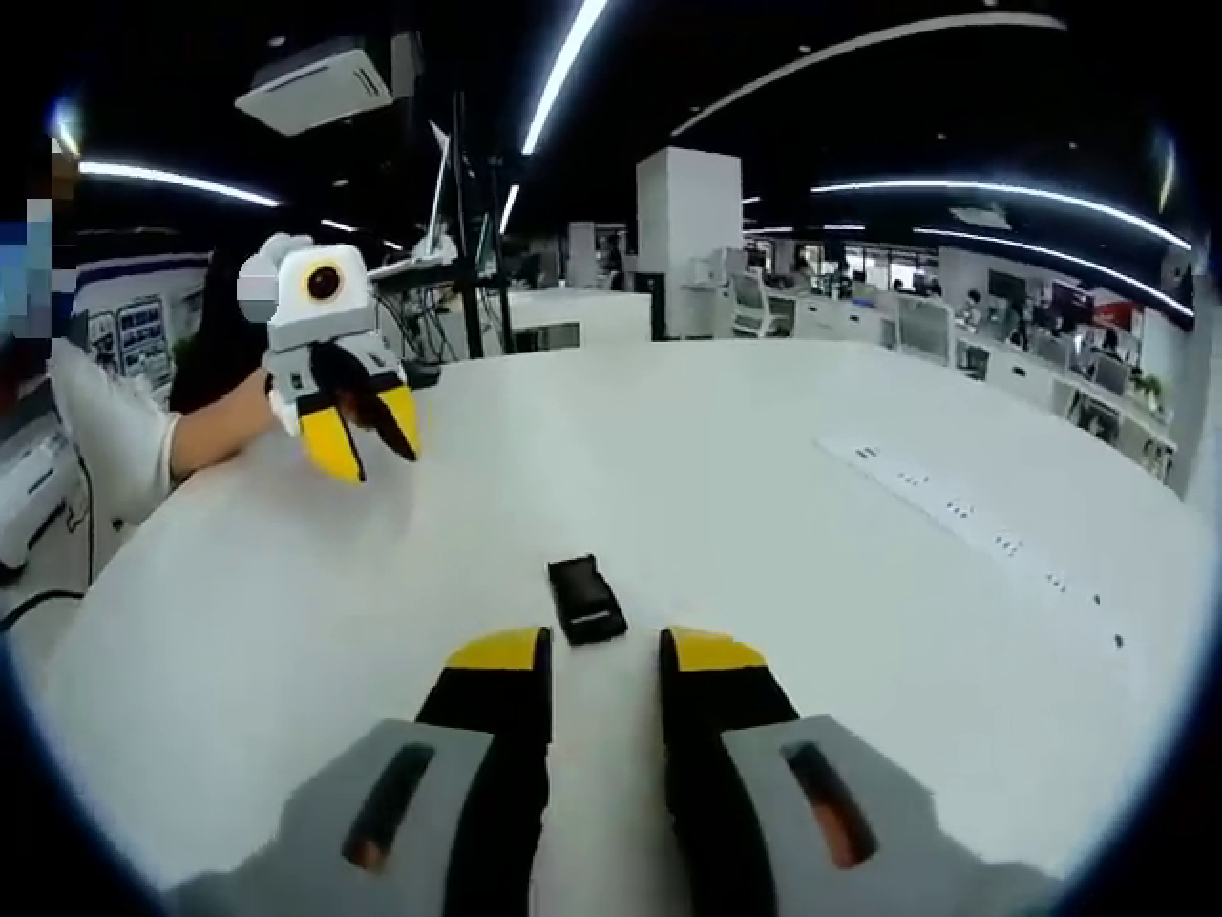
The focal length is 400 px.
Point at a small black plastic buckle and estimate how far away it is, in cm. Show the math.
Position in the image: (585, 595)
Endpoints: (556, 609), (611, 591)
Apparent size = sqrt((611 - 556)^2 + (609 - 591)^2) = 58 px
True size ≈ 2.1 cm
Depth = focal length * true size / apparent size = 400 * 2.1 / 58 = 14.5 cm
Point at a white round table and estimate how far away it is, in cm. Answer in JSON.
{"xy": [860, 574], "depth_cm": 15.6}
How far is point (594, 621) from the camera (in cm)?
13.0
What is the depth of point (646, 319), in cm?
207.9
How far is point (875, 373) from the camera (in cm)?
52.3
